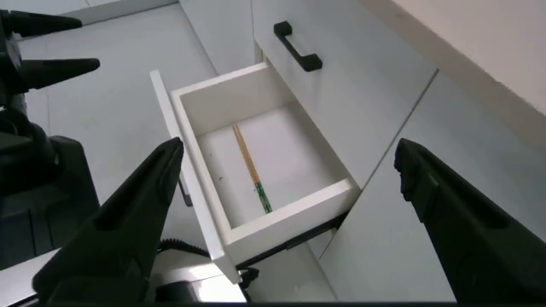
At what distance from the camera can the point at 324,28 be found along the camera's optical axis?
331 mm

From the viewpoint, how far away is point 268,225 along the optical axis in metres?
0.397

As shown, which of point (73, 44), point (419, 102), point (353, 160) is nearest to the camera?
point (419, 102)

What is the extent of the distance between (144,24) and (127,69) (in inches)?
13.73

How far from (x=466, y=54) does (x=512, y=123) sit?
0.050 m

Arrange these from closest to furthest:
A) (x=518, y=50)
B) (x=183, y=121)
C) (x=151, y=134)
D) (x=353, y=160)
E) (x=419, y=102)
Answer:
(x=518, y=50) < (x=419, y=102) < (x=353, y=160) < (x=183, y=121) < (x=151, y=134)

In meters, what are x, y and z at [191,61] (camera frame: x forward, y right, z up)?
(1.339, -0.379, 0.440)

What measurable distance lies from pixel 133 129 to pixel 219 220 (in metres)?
0.893

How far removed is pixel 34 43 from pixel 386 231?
6.215 feet

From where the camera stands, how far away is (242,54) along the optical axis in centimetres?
67.7

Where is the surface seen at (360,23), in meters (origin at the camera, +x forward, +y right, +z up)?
(0.266, 0.087, 0.125)

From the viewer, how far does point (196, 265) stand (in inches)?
24.52

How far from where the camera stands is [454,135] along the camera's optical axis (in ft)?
0.701

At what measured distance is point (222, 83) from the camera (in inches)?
22.84

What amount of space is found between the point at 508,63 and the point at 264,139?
51.7 cm

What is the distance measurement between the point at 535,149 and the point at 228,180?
0.510 meters

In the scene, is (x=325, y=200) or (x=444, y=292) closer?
(x=444, y=292)

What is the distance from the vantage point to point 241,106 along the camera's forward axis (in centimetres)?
65.1

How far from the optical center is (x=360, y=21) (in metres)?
0.265

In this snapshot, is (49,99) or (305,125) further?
(49,99)

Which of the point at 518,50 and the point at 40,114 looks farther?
the point at 40,114

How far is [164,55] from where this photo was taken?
1.361m

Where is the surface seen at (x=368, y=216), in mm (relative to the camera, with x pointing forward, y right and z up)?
(401, 142, -92)
